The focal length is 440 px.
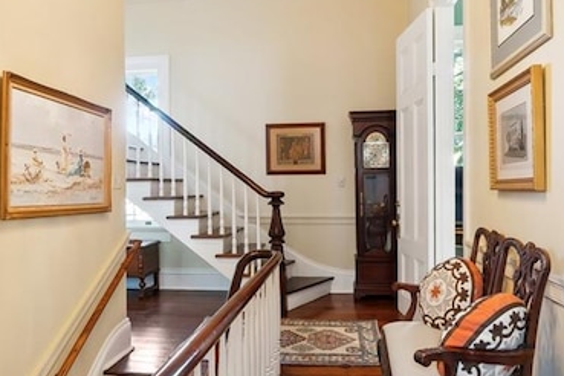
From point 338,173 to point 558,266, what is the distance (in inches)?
135

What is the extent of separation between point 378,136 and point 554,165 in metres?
2.94

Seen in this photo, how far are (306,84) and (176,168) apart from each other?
1.75m

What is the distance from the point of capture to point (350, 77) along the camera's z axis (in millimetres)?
4907

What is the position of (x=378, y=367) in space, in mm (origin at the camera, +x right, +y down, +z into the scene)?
(636, 1183, 2927)

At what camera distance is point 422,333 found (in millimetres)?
2055

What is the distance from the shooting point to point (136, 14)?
5233mm

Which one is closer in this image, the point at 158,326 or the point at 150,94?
the point at 158,326

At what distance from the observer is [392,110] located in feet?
14.7

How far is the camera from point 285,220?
5037 mm

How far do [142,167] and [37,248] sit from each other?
2519mm

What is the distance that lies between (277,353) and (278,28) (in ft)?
12.0

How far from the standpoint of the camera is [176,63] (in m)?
5.17

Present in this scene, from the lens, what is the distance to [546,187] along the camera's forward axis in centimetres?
163

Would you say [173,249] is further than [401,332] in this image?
Yes

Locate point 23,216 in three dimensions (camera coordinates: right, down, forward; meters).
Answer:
(-1.18, 0.13, 2.00)

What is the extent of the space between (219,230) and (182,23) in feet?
8.25

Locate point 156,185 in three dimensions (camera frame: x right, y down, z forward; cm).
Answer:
(-128, -3, 446)

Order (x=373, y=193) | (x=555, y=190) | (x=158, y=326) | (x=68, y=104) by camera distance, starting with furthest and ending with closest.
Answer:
(x=373, y=193), (x=158, y=326), (x=68, y=104), (x=555, y=190)

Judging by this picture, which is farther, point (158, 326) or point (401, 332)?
point (158, 326)

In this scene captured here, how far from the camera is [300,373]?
288cm

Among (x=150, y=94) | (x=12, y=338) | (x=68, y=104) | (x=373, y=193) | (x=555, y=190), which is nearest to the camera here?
(x=555, y=190)

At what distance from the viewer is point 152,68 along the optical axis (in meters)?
5.22
